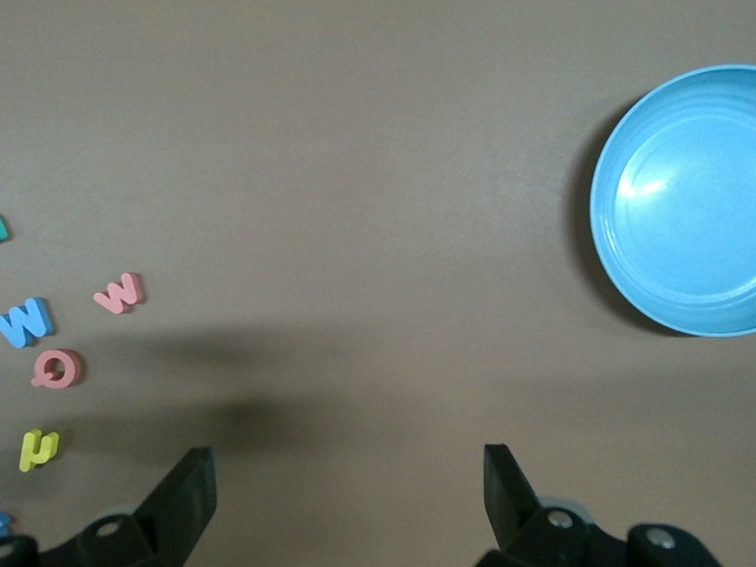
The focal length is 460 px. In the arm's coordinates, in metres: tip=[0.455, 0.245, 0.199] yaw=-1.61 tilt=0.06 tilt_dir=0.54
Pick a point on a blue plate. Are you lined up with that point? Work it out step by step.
Blue plate: pixel (691, 201)
Spot straight below the gripper: (373, 343)
Gap right in the picture ≈ 0.250 m
Gap up in the picture ≈ 0.109 m
Picture right, in the arm's axes = (cos(yaw), sin(yaw)) = (cos(-1.61), sin(-1.61)) = (-0.039, -0.999)
Picture up, in the arm's axes = (-sin(yaw), cos(yaw)) = (0.999, -0.039)
Move = gap right × picture right + gap up × picture up = 0.250 × (-0.039, -0.999) + 0.109 × (0.999, -0.039) = (0.099, -0.254) m
New position = tip + move = (0.455, 0.245) + (0.099, -0.254) = (0.554, -0.009) m
Distance to move = √(0.099² + (-0.254)²) = 0.273 m
Lined up (within 0.02 m)? 0.273 ≥ 0.02, so no
